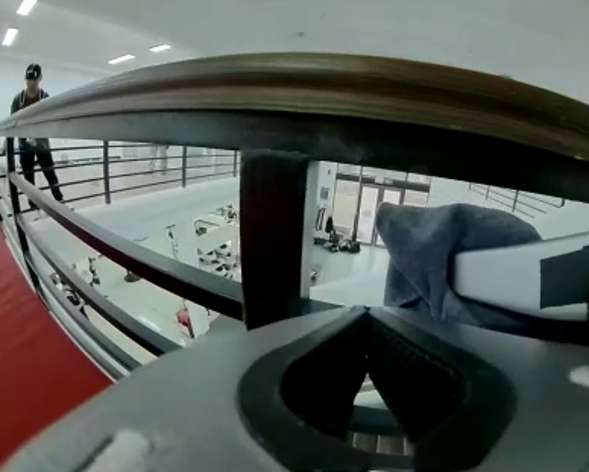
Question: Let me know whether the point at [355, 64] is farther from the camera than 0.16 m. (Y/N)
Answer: N

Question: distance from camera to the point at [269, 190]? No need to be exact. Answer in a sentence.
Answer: From the lens, the point at [269, 190] is about 0.2 m away.

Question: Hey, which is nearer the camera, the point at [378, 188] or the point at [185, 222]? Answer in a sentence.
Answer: Between the point at [378, 188] and the point at [185, 222], the lens is nearest to the point at [185, 222].

